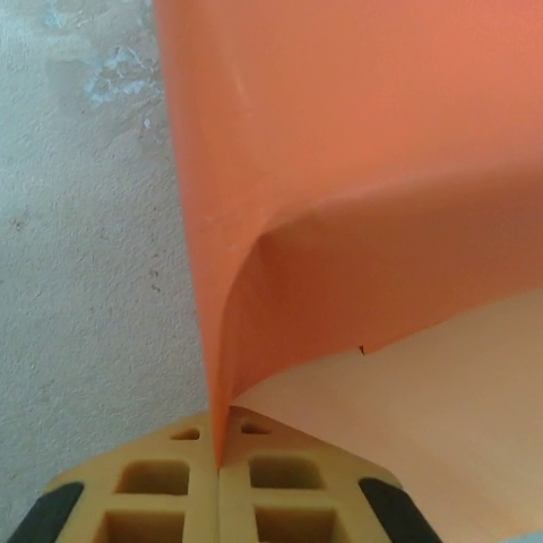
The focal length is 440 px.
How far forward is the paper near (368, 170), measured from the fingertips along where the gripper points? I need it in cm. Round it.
5
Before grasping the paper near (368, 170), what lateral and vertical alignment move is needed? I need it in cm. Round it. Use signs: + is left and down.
[-4, -4]
